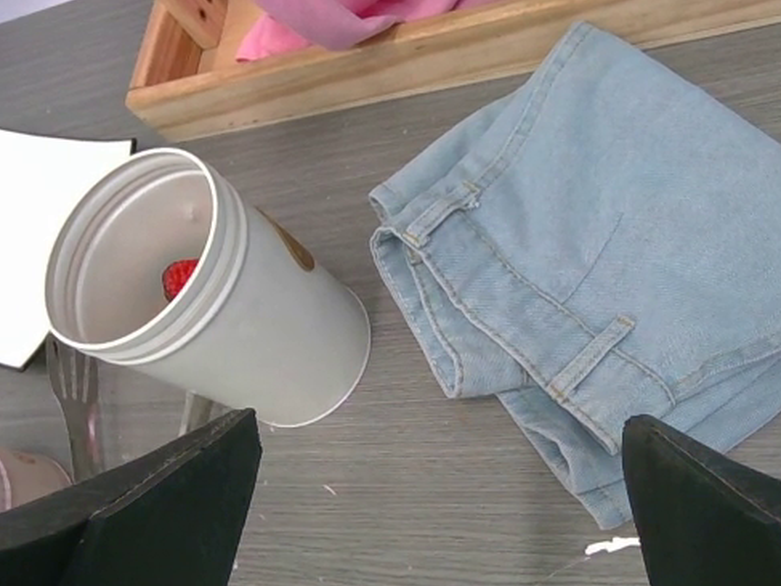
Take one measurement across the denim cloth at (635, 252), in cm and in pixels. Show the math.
Real size ≈ 21.9 cm
Edge pixels: (459, 397), (772, 141)
Apparent size = √((772 - 459)² + (397 - 141)²) = 404 px
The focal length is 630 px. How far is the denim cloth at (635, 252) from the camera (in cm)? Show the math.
Depth = focal length · real size / apparent size = 630 · 21.9 / 404 = 34.2 cm
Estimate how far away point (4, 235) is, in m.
0.561
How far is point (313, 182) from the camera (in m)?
0.475
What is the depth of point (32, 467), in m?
0.438
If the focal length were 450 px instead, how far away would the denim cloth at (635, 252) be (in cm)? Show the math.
Depth = focal length · real size / apparent size = 450 · 21.9 / 404 = 24.4 cm
